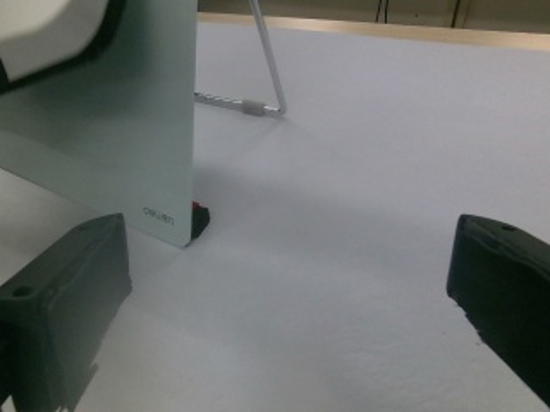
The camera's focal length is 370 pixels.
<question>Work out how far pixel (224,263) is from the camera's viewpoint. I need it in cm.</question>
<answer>18.7 centimetres</answer>
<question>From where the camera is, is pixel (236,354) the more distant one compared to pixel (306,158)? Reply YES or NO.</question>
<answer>NO</answer>
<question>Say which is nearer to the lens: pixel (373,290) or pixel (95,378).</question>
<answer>pixel (95,378)</answer>
